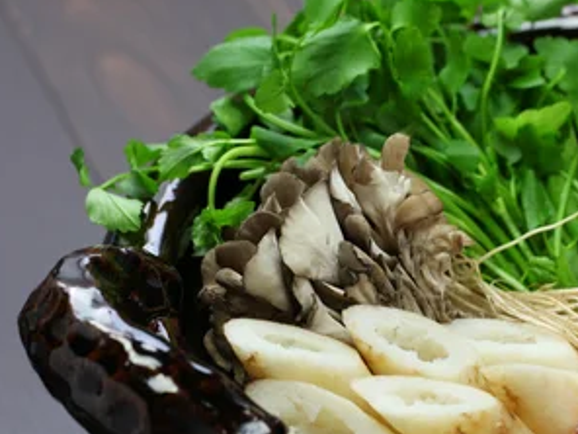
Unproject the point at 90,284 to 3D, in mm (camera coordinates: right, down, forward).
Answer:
(-209, 71, 1431)

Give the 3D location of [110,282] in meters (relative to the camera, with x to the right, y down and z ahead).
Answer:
(-0.20, 0.07, 1.49)

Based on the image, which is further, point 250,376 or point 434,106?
point 434,106

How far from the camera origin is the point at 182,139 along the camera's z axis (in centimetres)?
182

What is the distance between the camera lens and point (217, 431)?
4.29 feet

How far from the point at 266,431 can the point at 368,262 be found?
0.38 m

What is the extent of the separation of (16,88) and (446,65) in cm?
93

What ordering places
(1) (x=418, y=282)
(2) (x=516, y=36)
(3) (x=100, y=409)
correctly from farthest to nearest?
(2) (x=516, y=36) → (1) (x=418, y=282) → (3) (x=100, y=409)

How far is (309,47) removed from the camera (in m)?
1.79

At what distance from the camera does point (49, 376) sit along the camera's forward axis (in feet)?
4.53

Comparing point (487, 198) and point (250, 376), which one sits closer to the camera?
point (250, 376)

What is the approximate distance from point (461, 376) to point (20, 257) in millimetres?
926

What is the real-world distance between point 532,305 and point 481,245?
123mm

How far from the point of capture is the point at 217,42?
8.62ft

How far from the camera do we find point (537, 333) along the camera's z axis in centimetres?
171

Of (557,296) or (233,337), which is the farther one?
(557,296)

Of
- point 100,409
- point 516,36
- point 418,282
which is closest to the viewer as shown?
point 100,409

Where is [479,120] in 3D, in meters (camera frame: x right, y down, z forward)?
(0.28, -0.14, 1.99)

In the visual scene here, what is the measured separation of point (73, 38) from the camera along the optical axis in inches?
105

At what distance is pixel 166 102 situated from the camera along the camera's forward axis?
2500mm

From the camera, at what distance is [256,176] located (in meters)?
1.82

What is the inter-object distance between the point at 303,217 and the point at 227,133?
0.27 metres

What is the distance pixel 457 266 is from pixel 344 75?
0.99 ft
